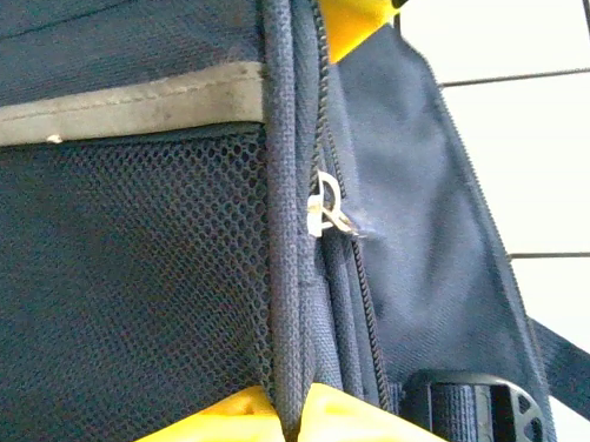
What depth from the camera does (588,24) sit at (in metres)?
0.259

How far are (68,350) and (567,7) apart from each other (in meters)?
0.297

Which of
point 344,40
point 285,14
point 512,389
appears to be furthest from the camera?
point 512,389

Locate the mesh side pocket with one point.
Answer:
(79, 300)

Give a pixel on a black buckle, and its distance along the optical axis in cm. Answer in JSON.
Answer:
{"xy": [485, 423], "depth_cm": 13.3}

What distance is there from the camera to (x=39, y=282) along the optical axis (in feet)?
0.379

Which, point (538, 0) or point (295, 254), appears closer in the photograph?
point (295, 254)

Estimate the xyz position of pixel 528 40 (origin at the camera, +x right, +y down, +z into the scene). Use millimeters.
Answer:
(128, -99, 263)

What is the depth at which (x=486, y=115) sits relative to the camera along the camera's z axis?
252mm

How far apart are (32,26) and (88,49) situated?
0.089 ft

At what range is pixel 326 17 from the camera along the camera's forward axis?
0.102 metres

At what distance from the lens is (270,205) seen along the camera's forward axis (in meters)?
0.079

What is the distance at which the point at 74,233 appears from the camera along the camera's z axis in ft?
0.351

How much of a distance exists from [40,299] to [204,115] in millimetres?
70

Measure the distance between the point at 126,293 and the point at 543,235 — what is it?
0.197m

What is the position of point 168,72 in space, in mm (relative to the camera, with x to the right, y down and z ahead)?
(-24, -28, 89)

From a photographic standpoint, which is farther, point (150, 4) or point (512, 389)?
point (512, 389)

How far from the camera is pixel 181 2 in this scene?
0.305 ft

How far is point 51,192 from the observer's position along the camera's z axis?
0.109 meters
